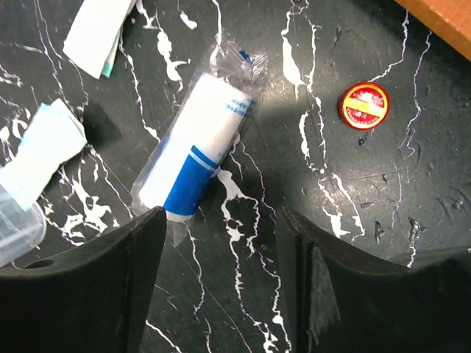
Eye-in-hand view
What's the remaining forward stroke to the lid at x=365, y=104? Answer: around 0.05 m
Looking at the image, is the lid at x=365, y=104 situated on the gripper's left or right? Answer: right
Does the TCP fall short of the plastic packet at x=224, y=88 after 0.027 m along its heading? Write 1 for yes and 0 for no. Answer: 1
